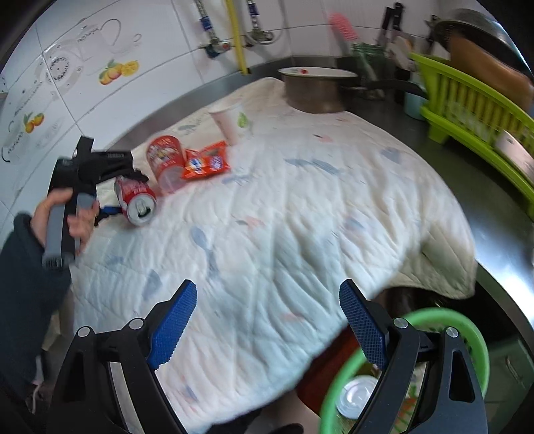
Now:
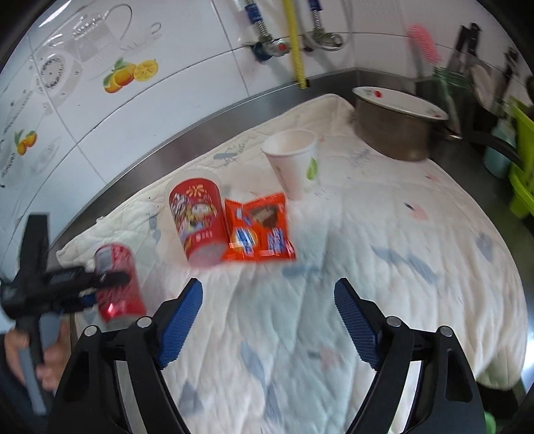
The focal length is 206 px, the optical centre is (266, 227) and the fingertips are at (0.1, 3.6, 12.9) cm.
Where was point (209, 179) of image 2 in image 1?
[174, 136]
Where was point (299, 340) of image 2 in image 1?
[232, 217]
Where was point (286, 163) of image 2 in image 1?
[223, 117]
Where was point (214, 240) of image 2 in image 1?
[175, 164]
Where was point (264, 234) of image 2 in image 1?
[208, 159]
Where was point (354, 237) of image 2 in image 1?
[272, 156]
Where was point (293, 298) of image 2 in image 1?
[228, 193]
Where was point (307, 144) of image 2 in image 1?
[236, 102]
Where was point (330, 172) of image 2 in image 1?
[261, 127]
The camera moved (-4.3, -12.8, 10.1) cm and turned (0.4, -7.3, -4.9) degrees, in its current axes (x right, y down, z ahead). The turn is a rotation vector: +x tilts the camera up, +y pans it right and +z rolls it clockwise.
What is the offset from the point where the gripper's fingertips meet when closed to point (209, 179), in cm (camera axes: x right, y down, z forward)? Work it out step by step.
Match in image 1: (174, 136)
Lens distortion: too large to triangulate
Depth by eye ≈ 28.3 cm
Right of the camera ≈ -8.1 cm
Down from the camera ≈ -6.8 cm
Offset = (right, down, depth) - fingertips = (-8.1, -6.8, 28.3) - (0.1, 3.6, 12.9) = (-8.2, -10.4, 15.4) cm
Between the fingers? no
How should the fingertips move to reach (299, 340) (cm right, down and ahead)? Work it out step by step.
Match in image 1: (232, 217)
Lens distortion: too large to triangulate
Depth by eye ≈ 17.9 cm
Right of the camera ≈ 3.3 cm
Down from the camera ≈ 11.2 cm
Offset = (right, down, depth) - fingertips = (3.3, 11.2, 17.9) - (0.1, 3.6, 12.9) = (3.2, 7.6, 5.0) cm
Between the fingers? no
